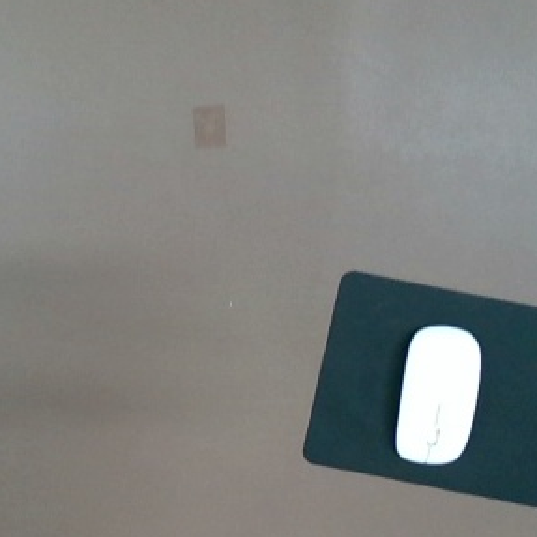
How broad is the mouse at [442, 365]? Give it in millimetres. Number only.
57
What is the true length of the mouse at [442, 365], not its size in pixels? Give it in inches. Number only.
4.5
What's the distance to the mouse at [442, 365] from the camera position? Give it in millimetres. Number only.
567
